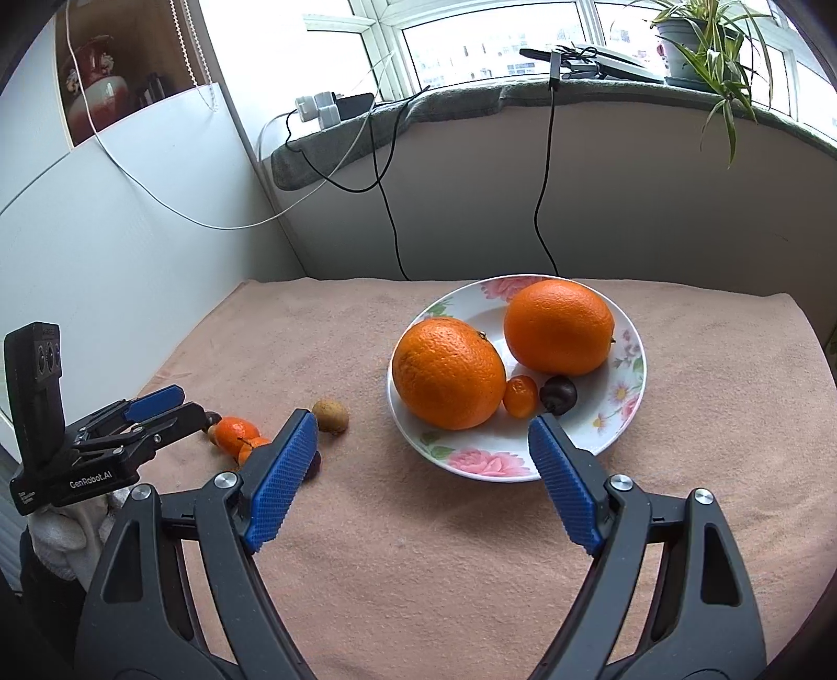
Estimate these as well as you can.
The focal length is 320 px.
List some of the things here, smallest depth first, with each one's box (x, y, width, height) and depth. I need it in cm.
1. large orange fruit: [392, 318, 114, 112], 16.7 cm
2. white floral plate: [387, 275, 260, 207], 17.2 cm
3. large orange fruit: [504, 279, 110, 97], 18.1 cm
4. dark purple round fruit: [539, 376, 39, 41], 18.5 cm
5. small orange tangerine: [503, 375, 37, 43], 19.1 cm
6. small orange tangerine: [237, 437, 34, 29], 20.6 cm
7. brown round nut: [311, 399, 38, 35], 22.8 cm
8. white power adapter: [295, 92, 46, 38], 42.8 cm

